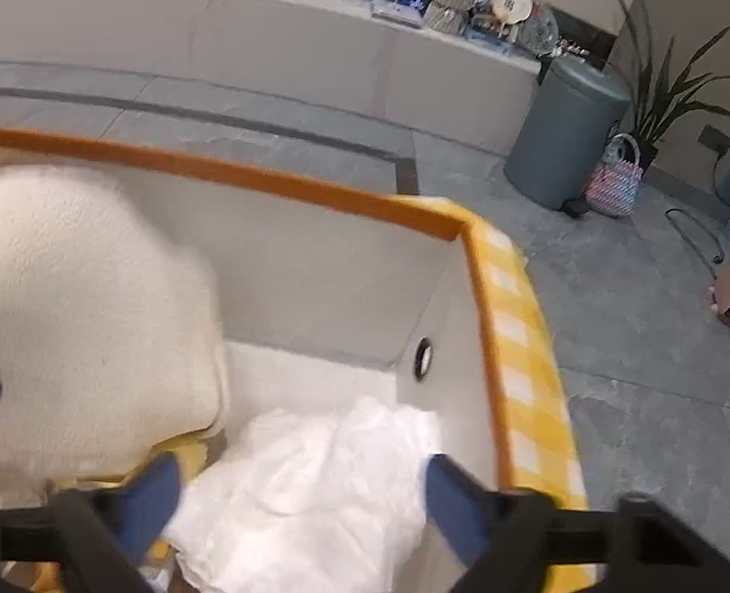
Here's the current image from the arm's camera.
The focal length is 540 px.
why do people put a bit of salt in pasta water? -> it seasons the pasta while it cooks.
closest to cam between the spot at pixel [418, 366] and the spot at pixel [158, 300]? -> The spot at pixel [158, 300].
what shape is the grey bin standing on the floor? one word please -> cylindrical
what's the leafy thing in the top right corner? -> it's a green plant with long, narrow leaves.
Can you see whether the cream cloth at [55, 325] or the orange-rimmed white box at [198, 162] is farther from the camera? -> The orange-rimmed white box.
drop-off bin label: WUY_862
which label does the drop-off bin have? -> the drop-off bin is labelled WUY_862.
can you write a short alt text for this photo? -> a gripper reaches into a fabric-lined storage box with soft white and cream items inside, on a grey tiled floor.
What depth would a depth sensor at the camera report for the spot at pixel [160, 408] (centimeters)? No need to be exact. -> 21 cm.
